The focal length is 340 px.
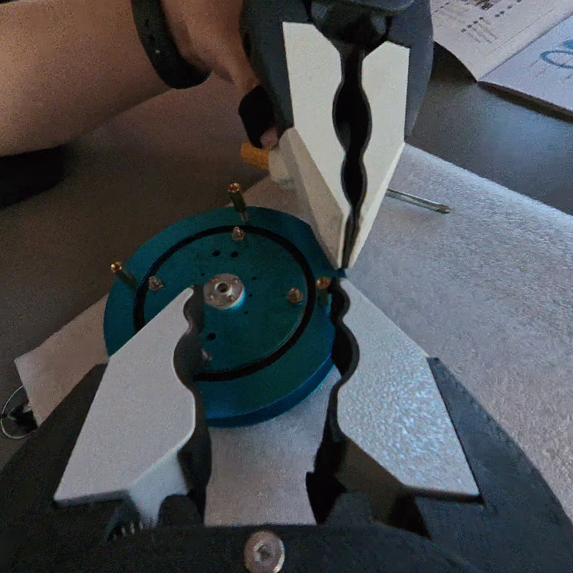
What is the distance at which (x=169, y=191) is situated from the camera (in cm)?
26.5

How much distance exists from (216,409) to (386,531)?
0.321ft

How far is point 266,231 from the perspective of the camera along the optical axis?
187 mm

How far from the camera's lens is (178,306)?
114mm

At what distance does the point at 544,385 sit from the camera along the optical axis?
145 mm

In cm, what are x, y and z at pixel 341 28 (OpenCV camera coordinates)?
(2.4, -11.7, 17.1)

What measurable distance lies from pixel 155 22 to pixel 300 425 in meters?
0.26

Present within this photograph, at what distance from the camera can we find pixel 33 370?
191 millimetres

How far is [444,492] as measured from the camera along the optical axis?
6.0 centimetres

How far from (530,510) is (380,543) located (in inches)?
1.16

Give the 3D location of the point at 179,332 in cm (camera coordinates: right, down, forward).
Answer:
(-3.3, 1.4, 10.1)

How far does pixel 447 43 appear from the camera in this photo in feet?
0.90

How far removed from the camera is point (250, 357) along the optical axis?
14.7 centimetres

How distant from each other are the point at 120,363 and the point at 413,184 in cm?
19.7

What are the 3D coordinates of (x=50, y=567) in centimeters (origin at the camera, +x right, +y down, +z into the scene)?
(-3.6, 4.3, 4.6)

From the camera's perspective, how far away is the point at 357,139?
171 millimetres
